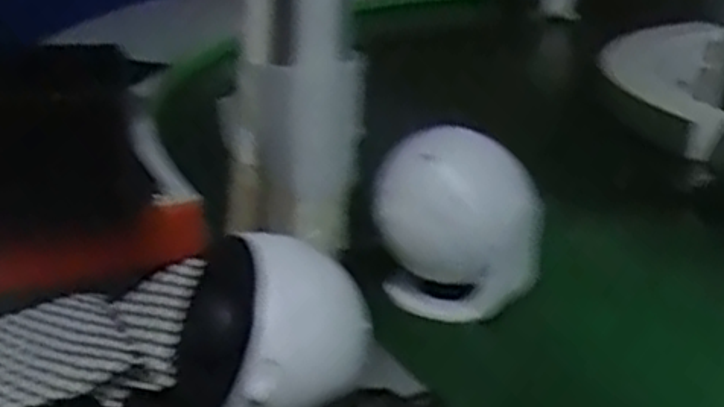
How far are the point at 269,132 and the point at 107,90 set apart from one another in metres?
0.42

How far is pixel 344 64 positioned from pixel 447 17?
3.228 ft

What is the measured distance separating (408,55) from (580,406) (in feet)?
2.32

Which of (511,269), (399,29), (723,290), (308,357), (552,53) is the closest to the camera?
(308,357)

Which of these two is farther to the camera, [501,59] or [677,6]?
[501,59]

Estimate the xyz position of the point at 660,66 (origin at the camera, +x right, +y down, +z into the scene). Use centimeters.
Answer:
(42.6, -19.6, 144.1)

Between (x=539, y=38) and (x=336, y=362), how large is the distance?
132.9 cm

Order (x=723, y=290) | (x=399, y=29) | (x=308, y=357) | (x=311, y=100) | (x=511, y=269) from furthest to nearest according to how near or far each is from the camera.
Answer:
(x=399, y=29) → (x=723, y=290) → (x=511, y=269) → (x=311, y=100) → (x=308, y=357)

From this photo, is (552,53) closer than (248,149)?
No

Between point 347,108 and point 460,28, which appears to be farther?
point 460,28

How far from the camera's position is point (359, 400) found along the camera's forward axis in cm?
45.5

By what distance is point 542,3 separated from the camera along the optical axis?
1.72 metres

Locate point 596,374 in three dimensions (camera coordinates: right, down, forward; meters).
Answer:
(0.221, 0.161, 0.947)

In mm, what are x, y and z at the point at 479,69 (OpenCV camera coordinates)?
(194, -222, 1665)

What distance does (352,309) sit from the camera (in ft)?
1.60

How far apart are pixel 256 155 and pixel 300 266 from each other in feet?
0.67

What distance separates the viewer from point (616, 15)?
1.56 meters

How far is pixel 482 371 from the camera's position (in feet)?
3.02

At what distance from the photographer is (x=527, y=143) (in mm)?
1731

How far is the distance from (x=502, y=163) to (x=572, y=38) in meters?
1.06

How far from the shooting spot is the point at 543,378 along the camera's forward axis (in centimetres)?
94.0

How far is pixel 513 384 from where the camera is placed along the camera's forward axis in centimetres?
93.4

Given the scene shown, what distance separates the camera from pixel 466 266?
69.2 cm
